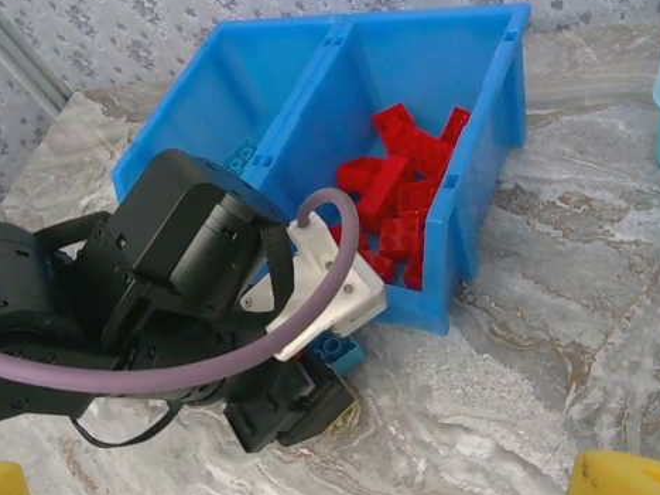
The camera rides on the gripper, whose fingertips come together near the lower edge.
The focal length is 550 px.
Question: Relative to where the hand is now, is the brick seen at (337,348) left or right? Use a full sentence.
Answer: For alignment with the brick seen at (337,348), the direction of travel is right.

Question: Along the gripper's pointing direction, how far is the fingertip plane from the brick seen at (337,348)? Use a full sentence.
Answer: The along-axis distance from the fingertips to the brick seen at (337,348) works out to 10.9 in.

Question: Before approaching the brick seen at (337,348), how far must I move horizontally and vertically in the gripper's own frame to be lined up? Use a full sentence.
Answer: Aligning the claw with the brick seen at (337,348) in the gripper's frame takes 1.3 in to the right and 6.0 in down.

